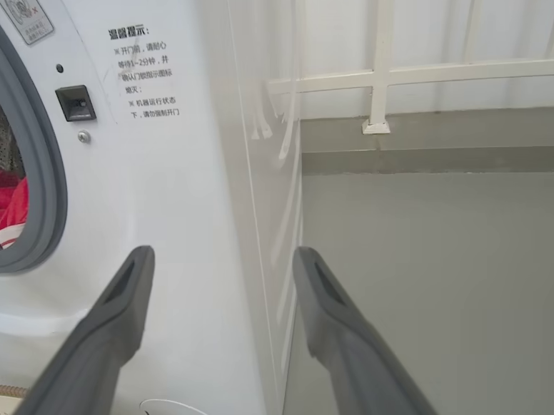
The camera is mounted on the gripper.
Guess how far the white railing near (385, 78) is from the lens. -> Approximately 91.9 cm.
Which is closest to the camera between the surface at (333, 157) and the surface at (551, 243)? -> The surface at (551, 243).
What's the depth of the surface at (3, 390) in this frame? -> Approximately 36.3 cm.
Estimate how far the surface at (121, 202) lies from the surface at (333, 157) in the physical scene. -> Approximately 78.6 cm.
